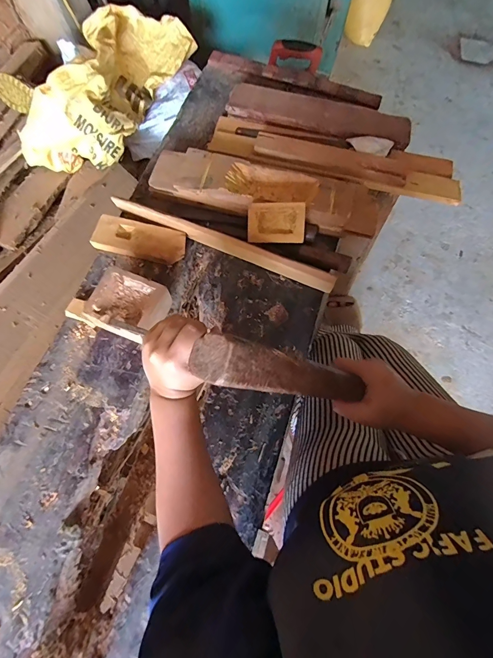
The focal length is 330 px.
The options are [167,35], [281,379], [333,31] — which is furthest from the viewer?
[333,31]

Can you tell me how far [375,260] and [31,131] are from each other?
4.301ft

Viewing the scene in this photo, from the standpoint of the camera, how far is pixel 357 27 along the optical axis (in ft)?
5.98

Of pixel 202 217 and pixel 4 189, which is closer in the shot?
pixel 202 217

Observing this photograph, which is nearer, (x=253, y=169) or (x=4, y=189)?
(x=253, y=169)

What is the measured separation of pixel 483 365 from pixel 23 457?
4.778 ft

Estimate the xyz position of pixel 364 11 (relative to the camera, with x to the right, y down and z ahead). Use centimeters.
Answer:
(62.7, -168.2, 175.3)

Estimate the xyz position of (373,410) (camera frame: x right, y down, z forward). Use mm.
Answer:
(148, 96, 395)

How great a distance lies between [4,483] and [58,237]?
26.61 inches

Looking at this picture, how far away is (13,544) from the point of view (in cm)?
44.8

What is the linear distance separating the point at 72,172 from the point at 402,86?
5.710 feet

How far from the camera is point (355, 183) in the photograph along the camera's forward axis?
64.1 cm

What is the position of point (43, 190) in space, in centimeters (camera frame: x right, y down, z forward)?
(-70.9, -48.4, 115.5)

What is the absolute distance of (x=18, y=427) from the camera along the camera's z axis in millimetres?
492

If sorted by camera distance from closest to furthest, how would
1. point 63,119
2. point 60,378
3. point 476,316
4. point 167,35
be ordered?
point 60,378
point 63,119
point 167,35
point 476,316

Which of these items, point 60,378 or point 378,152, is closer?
point 60,378

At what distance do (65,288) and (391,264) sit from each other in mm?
1225

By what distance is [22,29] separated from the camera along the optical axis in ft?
4.12

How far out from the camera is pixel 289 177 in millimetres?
595

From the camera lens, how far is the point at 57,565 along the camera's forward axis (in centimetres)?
44.4

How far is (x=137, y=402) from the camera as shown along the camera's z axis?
52.3 centimetres

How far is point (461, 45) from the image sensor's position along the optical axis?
6.547ft

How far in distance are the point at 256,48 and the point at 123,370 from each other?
1.65m
